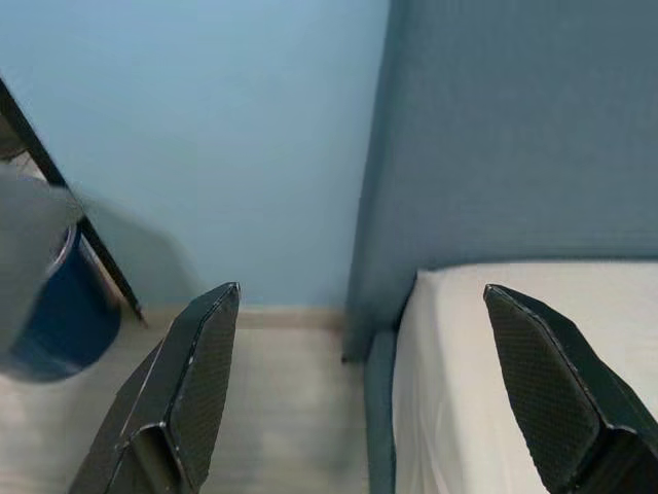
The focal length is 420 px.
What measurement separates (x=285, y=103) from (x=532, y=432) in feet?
1.405

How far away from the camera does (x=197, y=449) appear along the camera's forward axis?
3.04 inches

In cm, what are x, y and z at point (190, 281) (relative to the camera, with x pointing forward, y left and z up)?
(76.6, 25.8, -6.7)

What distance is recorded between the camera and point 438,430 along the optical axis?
1.237 feet

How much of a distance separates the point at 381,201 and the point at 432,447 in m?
0.242

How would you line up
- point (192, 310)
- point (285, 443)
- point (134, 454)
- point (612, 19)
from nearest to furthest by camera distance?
point (134, 454), point (192, 310), point (612, 19), point (285, 443)

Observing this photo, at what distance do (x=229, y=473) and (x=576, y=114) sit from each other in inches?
29.13

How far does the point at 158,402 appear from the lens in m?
0.069

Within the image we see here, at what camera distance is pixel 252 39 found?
15.84 inches

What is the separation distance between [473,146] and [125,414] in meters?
0.365

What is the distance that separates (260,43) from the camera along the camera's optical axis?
0.406m

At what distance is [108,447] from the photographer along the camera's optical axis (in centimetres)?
6.3

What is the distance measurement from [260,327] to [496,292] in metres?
0.764

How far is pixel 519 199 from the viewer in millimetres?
429

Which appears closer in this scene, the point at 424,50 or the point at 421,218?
the point at 424,50

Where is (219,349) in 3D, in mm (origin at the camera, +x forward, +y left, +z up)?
(92, 25, -23)

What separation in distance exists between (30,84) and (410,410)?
1.774ft

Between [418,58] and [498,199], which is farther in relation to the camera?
[498,199]

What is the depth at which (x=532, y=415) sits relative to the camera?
0.089 m

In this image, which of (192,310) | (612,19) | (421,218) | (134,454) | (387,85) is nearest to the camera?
(134,454)

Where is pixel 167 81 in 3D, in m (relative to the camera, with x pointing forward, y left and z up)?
(0.441, 0.174, 0.173)

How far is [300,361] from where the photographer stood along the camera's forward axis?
80.9cm

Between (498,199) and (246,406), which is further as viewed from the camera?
(246,406)
